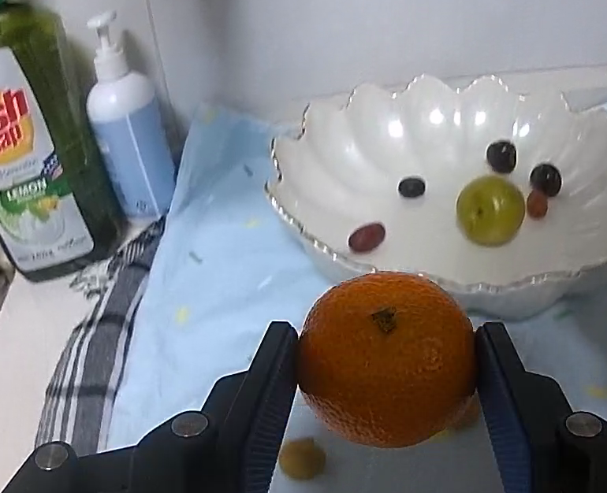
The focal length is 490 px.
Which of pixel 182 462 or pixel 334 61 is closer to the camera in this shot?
pixel 182 462

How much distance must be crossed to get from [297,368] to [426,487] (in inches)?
5.79

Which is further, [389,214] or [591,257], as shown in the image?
[389,214]

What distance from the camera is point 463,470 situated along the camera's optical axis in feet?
0.707

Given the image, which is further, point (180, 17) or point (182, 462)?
point (180, 17)

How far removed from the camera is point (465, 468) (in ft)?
0.708

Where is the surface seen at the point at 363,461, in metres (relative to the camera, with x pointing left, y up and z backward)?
(-0.027, -0.111, -0.231)

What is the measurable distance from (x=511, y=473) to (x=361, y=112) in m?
0.384

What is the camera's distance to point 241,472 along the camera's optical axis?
72 mm

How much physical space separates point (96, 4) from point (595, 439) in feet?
1.457

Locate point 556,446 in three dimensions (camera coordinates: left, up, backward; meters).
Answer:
(-0.040, -0.034, -0.067)

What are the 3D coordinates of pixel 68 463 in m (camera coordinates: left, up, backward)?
(0.042, -0.037, -0.071)

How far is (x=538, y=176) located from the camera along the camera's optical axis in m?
0.356

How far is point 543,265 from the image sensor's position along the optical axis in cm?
30.3

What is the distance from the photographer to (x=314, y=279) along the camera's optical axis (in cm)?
33.7

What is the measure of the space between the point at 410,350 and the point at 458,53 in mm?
415

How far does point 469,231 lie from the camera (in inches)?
12.65

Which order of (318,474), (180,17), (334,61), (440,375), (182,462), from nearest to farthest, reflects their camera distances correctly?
(182,462) < (440,375) < (318,474) < (180,17) < (334,61)

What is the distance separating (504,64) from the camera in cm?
44.5

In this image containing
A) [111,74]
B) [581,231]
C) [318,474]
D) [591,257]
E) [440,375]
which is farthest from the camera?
[111,74]

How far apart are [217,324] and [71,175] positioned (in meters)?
0.165

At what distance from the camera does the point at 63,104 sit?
12.62 inches

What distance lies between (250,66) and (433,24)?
178mm
